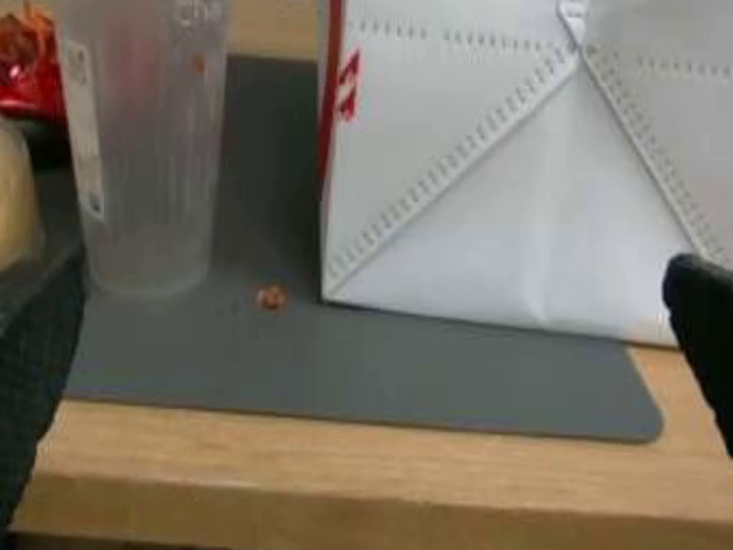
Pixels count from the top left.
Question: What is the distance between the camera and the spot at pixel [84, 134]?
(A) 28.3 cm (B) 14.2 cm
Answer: (A)

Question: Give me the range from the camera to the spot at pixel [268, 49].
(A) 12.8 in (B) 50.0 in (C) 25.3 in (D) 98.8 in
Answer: (C)

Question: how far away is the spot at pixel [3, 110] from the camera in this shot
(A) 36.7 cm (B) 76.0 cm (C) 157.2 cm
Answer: (A)

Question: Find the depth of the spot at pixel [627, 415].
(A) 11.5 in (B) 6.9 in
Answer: (A)

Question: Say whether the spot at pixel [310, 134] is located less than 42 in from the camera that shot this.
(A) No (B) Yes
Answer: (B)

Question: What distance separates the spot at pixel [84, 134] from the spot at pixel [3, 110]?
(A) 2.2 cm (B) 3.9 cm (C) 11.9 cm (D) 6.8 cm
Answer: (C)

